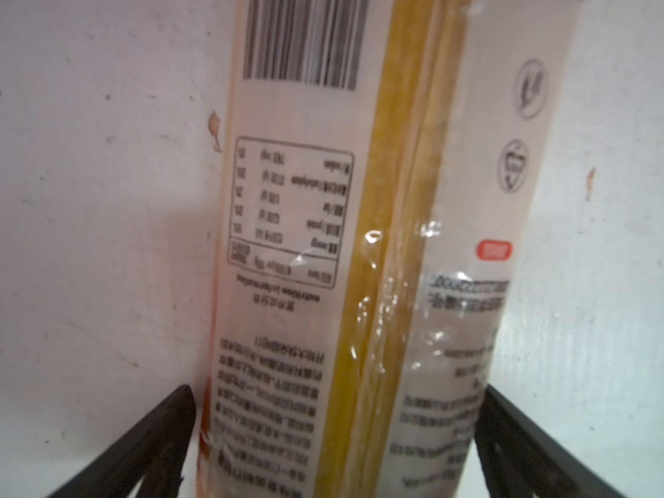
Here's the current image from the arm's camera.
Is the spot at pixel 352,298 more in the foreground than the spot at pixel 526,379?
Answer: yep
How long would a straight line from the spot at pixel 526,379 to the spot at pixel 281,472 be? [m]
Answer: around 0.090m
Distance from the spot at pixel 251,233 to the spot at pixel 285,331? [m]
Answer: around 0.025m
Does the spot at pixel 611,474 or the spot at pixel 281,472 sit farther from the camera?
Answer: the spot at pixel 611,474
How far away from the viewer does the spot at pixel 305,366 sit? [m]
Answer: around 0.071m
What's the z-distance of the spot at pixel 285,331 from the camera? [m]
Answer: around 0.071m
